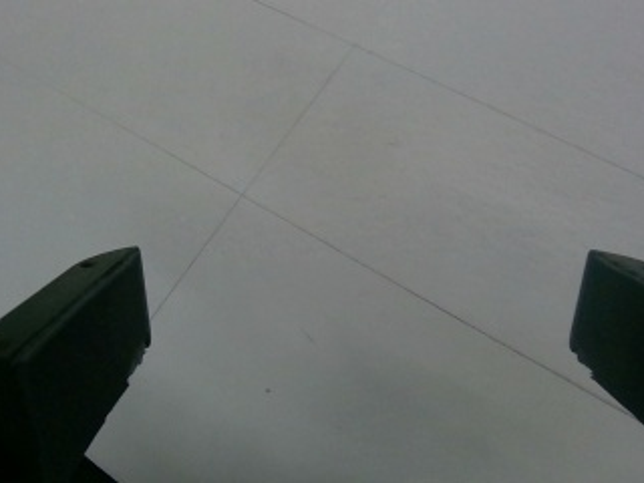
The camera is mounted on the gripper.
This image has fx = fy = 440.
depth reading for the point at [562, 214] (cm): 18
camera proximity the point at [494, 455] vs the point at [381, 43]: point at [494, 455]
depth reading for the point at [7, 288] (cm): 17
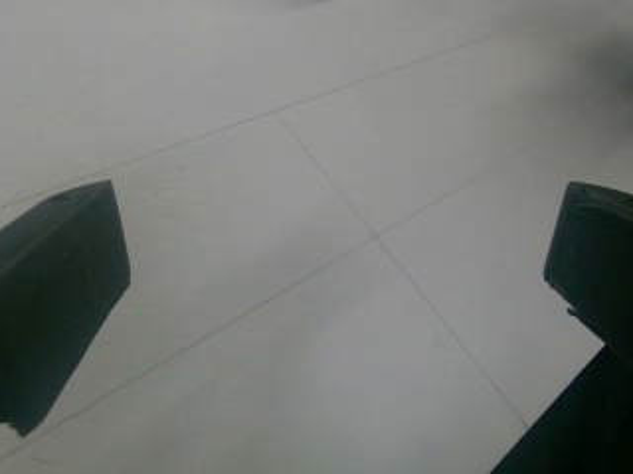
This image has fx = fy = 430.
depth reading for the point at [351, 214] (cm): 22
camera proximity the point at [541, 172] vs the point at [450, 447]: point at [450, 447]
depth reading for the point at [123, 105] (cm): 22
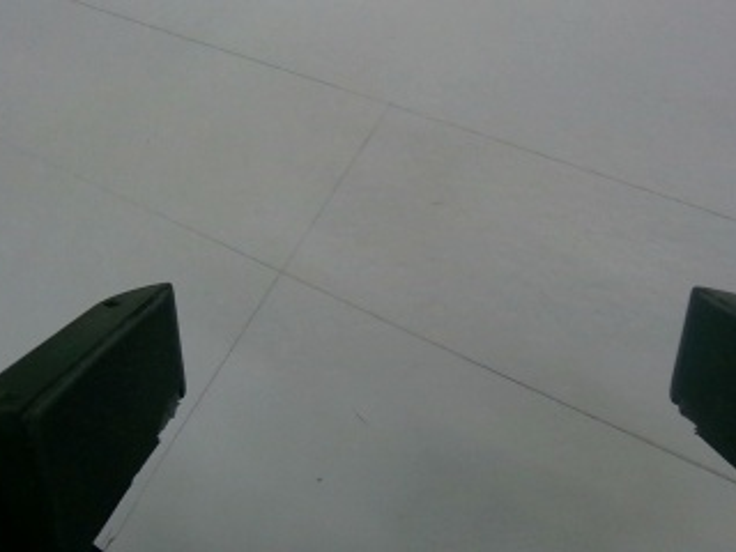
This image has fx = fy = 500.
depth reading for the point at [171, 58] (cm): 25
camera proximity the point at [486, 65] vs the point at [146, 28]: point at [486, 65]
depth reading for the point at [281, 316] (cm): 19
